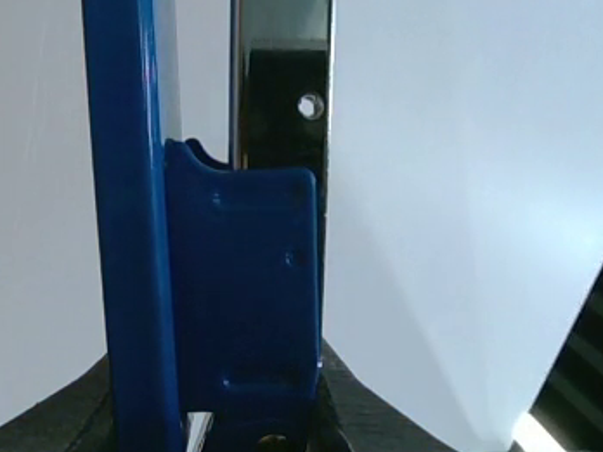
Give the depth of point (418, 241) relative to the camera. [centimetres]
71.3
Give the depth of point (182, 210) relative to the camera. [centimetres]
9.5
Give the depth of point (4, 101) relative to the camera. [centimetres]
53.3
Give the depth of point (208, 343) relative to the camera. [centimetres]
9.6
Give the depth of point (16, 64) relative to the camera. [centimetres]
52.5
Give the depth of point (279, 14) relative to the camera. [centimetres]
10.1
